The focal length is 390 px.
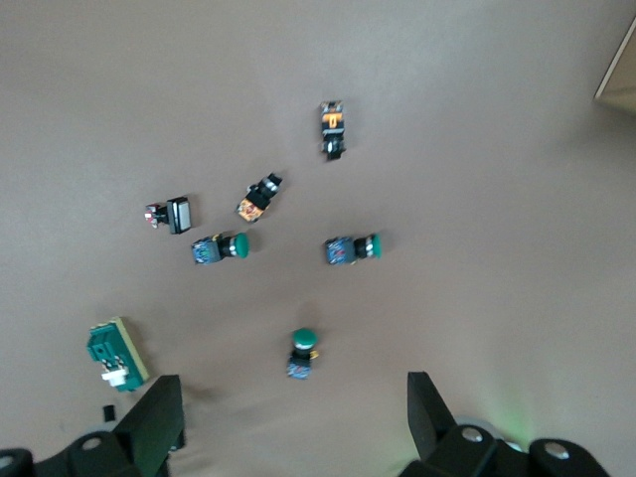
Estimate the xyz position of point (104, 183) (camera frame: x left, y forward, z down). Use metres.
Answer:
(0.323, 0.573, -0.085)

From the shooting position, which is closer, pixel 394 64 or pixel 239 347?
pixel 394 64

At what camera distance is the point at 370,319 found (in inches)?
24.45

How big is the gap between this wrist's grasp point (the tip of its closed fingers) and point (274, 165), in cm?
43.2

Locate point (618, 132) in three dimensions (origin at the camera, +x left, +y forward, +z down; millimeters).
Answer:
(-414, 529, -149)

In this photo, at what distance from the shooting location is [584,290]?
0.595 meters

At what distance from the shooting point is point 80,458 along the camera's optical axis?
9.7 cm

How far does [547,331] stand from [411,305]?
22.5 cm

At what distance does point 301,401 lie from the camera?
0.670 m

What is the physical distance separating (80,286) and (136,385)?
0.610 ft

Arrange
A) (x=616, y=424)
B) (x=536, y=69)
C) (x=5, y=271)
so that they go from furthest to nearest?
1. (x=616, y=424)
2. (x=5, y=271)
3. (x=536, y=69)

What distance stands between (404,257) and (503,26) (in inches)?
13.33

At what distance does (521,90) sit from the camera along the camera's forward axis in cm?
51.9

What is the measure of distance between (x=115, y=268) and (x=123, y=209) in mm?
101

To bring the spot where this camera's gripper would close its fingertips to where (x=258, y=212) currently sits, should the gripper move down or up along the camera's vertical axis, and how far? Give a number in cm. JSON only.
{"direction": "up", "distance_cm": 10.0}

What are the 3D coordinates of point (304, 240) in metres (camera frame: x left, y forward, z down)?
(0.024, 0.588, 0.001)

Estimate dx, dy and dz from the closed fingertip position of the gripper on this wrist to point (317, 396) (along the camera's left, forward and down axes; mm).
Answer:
(-6, 502, 211)

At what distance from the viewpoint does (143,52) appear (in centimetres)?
52.0

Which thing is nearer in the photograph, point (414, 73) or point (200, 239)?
point (414, 73)

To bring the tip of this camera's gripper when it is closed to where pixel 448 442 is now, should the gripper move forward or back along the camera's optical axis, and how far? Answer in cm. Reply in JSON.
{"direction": "back", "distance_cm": 6.2}

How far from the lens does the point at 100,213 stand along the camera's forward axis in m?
0.586

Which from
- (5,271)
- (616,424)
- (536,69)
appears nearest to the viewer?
(536,69)

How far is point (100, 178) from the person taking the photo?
571mm

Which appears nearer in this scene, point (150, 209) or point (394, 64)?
point (394, 64)

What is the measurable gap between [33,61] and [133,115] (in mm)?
150

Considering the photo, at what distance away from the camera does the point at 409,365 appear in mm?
642

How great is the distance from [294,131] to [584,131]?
40.5cm
